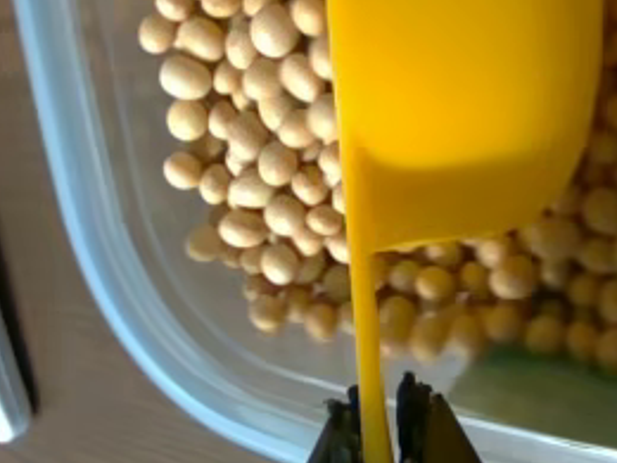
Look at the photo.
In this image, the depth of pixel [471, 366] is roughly 114 mm.
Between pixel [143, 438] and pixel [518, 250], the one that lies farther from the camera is pixel [143, 438].
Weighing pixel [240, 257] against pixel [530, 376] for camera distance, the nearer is pixel [530, 376].
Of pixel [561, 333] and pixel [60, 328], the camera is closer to pixel [561, 333].
